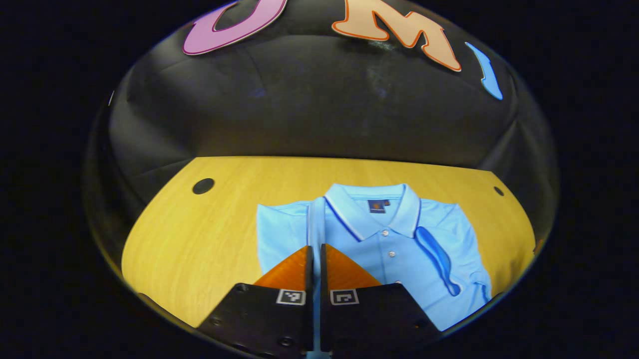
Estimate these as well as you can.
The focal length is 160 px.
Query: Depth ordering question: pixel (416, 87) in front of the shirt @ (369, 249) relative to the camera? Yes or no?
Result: No
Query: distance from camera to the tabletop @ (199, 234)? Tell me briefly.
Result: Measured from the camera, the tabletop @ (199, 234) is 17.2 centimetres away.
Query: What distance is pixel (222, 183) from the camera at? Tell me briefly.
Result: The camera's distance to pixel (222, 183) comes out to 27.1 centimetres.
